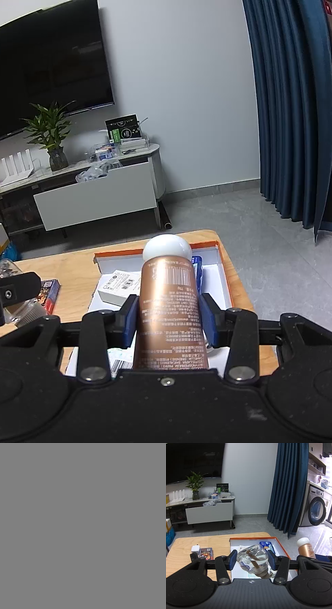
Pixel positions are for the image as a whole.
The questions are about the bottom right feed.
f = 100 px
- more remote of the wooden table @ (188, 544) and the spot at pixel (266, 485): spot at pixel (266, 485)
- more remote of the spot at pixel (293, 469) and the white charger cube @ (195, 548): spot at pixel (293, 469)
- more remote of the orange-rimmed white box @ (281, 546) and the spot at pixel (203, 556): orange-rimmed white box @ (281, 546)
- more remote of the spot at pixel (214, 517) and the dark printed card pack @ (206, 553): spot at pixel (214, 517)
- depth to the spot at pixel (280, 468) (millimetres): 1285
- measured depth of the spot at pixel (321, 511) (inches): 56.3
